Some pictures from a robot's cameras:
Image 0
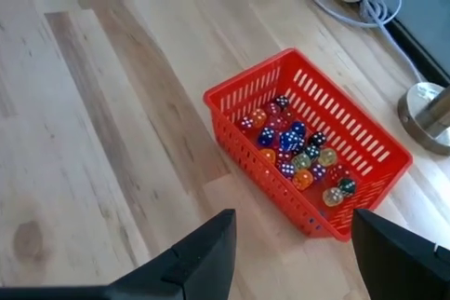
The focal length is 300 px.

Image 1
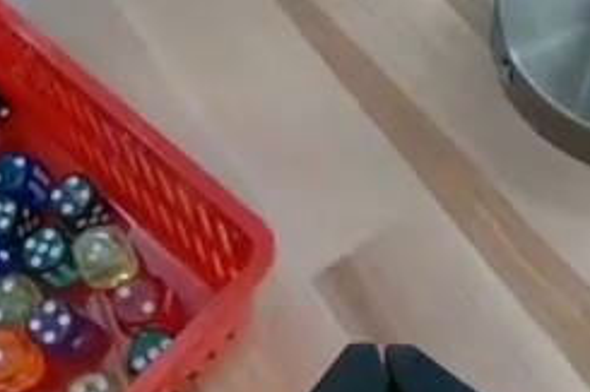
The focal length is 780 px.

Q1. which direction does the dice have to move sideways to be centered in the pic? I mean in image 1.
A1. Right.

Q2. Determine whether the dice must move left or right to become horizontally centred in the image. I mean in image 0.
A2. Left.

